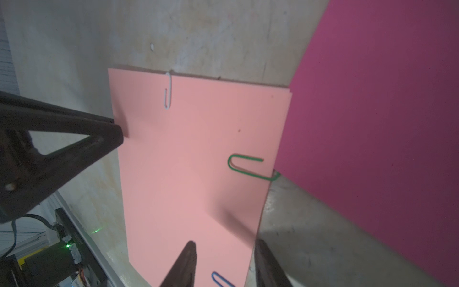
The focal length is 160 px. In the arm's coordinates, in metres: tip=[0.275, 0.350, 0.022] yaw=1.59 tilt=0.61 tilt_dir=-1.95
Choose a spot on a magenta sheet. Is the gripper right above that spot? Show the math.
Magenta sheet: at (368, 151)
Going straight down, the gripper lands at: (236, 234)
Error right in the image ~ 0.055 m
Error up in the image ~ 0.059 m
Image right, in the arm's axes = (cos(yaw), sin(yaw)) = (cos(1.59), sin(1.59)) = (-0.019, 1.000)
Image up, in the arm's axes = (-sin(yaw), cos(yaw)) = (-1.000, -0.019)
Move = error right * image right + error up * image up = 0.055 * (-0.019, 1.000) + 0.059 * (-1.000, -0.019) = (-0.060, 0.054) m
New position = tip + move = (0.275, 0.350) + (-0.060, 0.054) = (0.215, 0.404) m
Distance to move = sqrt((-0.060)**2 + 0.054**2) = 0.081 m
Lined up (within 0.02 m)? 0.081 >= 0.02, so no
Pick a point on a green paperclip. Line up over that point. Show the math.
Green paperclip: at (275, 177)
Going straight down, the gripper lands at: (236, 234)
Error right in the image ~ 0.022 m
Error up in the image ~ 0.041 m
Image right, in the arm's axes = (cos(yaw), sin(yaw)) = (cos(1.59), sin(1.59)) = (-0.019, 1.000)
Image up, in the arm's axes = (-sin(yaw), cos(yaw)) = (-1.000, -0.019)
Move = error right * image right + error up * image up = 0.022 * (-0.019, 1.000) + 0.041 * (-1.000, -0.019) = (-0.041, 0.021) m
New position = tip + move = (0.275, 0.350) + (-0.041, 0.021) = (0.234, 0.371) m
Distance to move = sqrt((-0.041)**2 + 0.021**2) = 0.046 m
Lined up before the move (within 0.02 m)? 0.046 >= 0.02, so no
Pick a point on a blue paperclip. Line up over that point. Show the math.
Blue paperclip: at (214, 273)
Going straight down, the gripper lands at: (236, 234)
Error right in the image ~ -0.019 m
Error up in the image ~ -0.042 m
Image right, in the arm's axes = (cos(yaw), sin(yaw)) = (cos(1.59), sin(1.59)) = (-0.019, 1.000)
Image up, in the arm's axes = (-sin(yaw), cos(yaw)) = (-1.000, -0.019)
Move = error right * image right + error up * image up = -0.019 * (-0.019, 1.000) + (-0.042) * (-1.000, -0.019) = (0.042, -0.018) m
New position = tip + move = (0.275, 0.350) + (0.042, -0.018) = (0.317, 0.332) m
Distance to move = sqrt(0.042**2 + (-0.018)**2) = 0.046 m
Lined up before the move (within 0.02 m)? 0.046 >= 0.02, so no
